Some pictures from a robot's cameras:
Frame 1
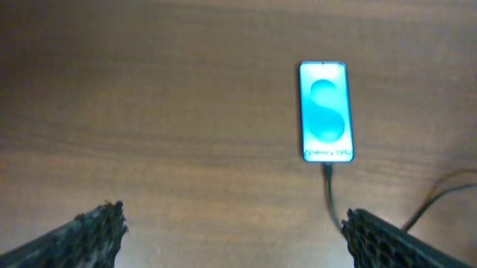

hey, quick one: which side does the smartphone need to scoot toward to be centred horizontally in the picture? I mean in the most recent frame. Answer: left
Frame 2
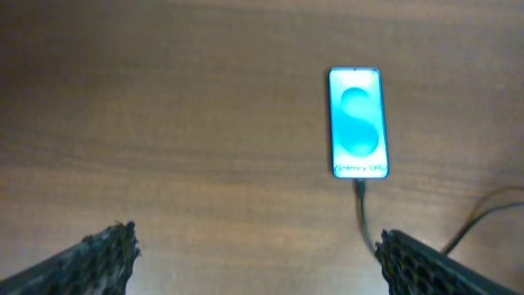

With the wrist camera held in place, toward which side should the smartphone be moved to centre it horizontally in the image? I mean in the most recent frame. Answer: left
